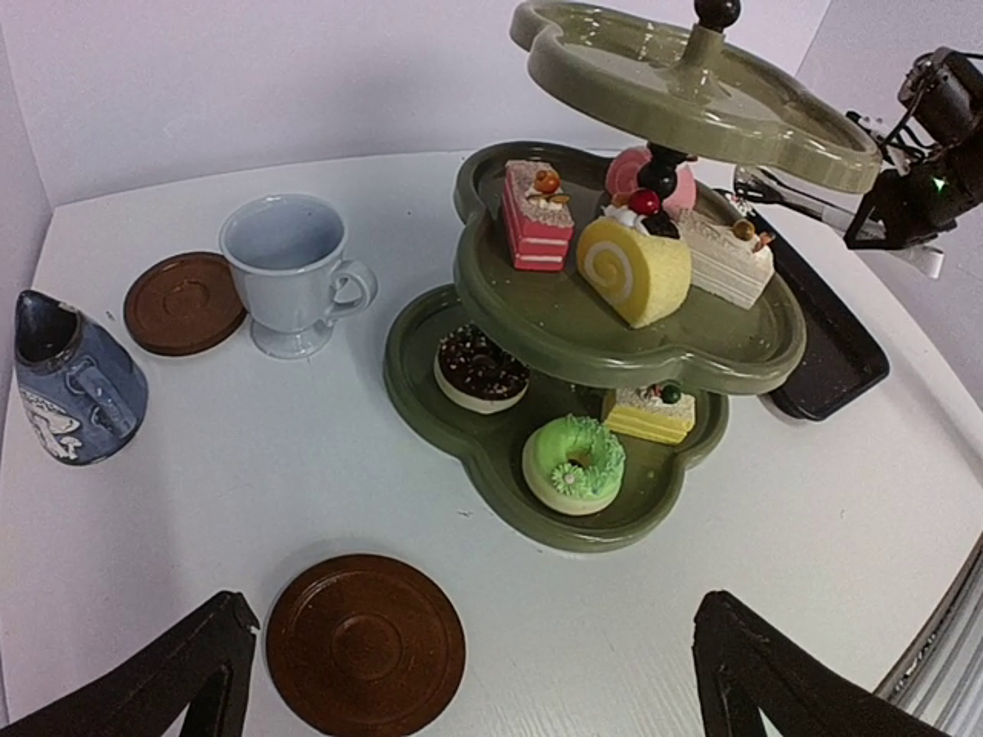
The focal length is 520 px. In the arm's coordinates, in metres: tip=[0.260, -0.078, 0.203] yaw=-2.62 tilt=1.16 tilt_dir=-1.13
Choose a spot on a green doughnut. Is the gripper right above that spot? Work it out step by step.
Green doughnut: at (573, 461)
Spot straight below the gripper: (403, 694)
Offset right in the picture: about 0.102 m
Offset up in the picture: about 0.151 m
Picture right, in the arm's axes = (cos(yaw), sin(yaw)) = (cos(-2.62), sin(-2.62)) = (-0.867, -0.498)
Picture up, in the arm's axes = (-sin(yaw), cos(yaw)) = (0.498, -0.867)
Move = offset right * picture right + offset up * picture up = 0.102 * (-0.867, -0.498) + 0.151 * (0.498, -0.867) = (-0.013, -0.182) m
Goal = tip + move = (0.260, -0.078) + (-0.013, -0.182) = (0.247, -0.260) m
Length of the move = sqrt((-0.013)^2 + (-0.182)^2) = 0.182 m
Lined up (within 0.02 m)? 0.182 >= 0.02, so no
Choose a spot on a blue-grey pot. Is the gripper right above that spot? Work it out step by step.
Blue-grey pot: at (69, 384)
Spot straight below the gripper: (403, 694)
Offset right in the picture: about -0.220 m
Offset up in the picture: about 0.127 m
Picture right, in the arm's axes = (cos(yaw), sin(yaw)) = (cos(-2.62), sin(-2.62)) = (-0.867, -0.498)
Picture up, in the arm's axes = (-sin(yaw), cos(yaw)) = (0.498, -0.867)
Move = offset right * picture right + offset up * picture up = -0.220 * (-0.867, -0.498) + 0.127 * (0.498, -0.867) = (0.254, -0.001) m
Goal = tip + move = (0.260, -0.078) + (0.254, -0.001) = (0.514, -0.079) m
Length of the move = sqrt(0.254^2 + (-0.001)^2) = 0.254 m
Lined up (within 0.02 m)? 0.254 >= 0.02, so no
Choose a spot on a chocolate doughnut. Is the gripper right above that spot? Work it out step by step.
Chocolate doughnut: at (479, 369)
Spot straight below the gripper: (403, 694)
Offset right in the picture: about 0.036 m
Offset up in the picture: about 0.211 m
Picture right, in the arm's axes = (cos(yaw), sin(yaw)) = (cos(-2.62), sin(-2.62)) = (-0.867, -0.498)
Picture up, in the arm's axes = (-sin(yaw), cos(yaw)) = (0.498, -0.867)
Move = offset right * picture right + offset up * picture up = 0.036 * (-0.867, -0.498) + 0.211 * (0.498, -0.867) = (0.074, -0.201) m
Goal = tip + move = (0.260, -0.078) + (0.074, -0.201) = (0.334, -0.279) m
Length of the move = sqrt(0.074^2 + (-0.201)^2) = 0.214 m
Lined up (within 0.02 m)? 0.214 >= 0.02, so no
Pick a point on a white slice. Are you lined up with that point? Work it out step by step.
White slice: at (722, 260)
Spot straight below the gripper: (403, 694)
Offset right in the picture: about 0.153 m
Offset up in the picture: about 0.206 m
Picture right, in the arm's axes = (cos(yaw), sin(yaw)) = (cos(-2.62), sin(-2.62)) = (-0.867, -0.498)
Picture up, in the arm's axes = (-sin(yaw), cos(yaw)) = (0.498, -0.867)
Move = offset right * picture right + offset up * picture up = 0.153 * (-0.867, -0.498) + 0.206 * (0.498, -0.867) = (-0.030, -0.255) m
Goal = tip + move = (0.260, -0.078) + (-0.030, -0.255) = (0.230, -0.333) m
Length of the move = sqrt((-0.030)^2 + (-0.255)^2) = 0.257 m
Lined up (within 0.02 m)? 0.257 >= 0.02, so no
